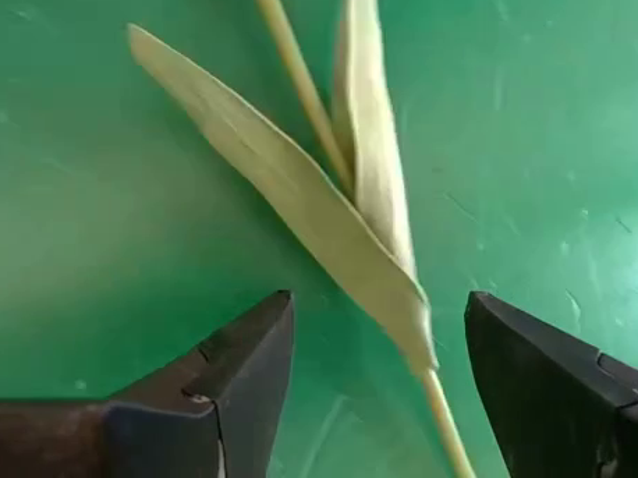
Q1. Does the end effector need a leftward or rightward shift to align with the leaf at (280, 186)?
A1. left

Q2. Horizontally speaking, is the tulip stem at (439, 415) right of the tool tip? True or false?
A2. true

Q3. how much up/down does the arm need to go, in the end effector's frame, to face the tulip stem at (439, 415) straight on
A3. down by 2.7 centimetres

Q4. How far is the leaf at (280, 186) from the tool's pointing line, up or down, in the wrist camera image?
A4. up by 3.1 centimetres

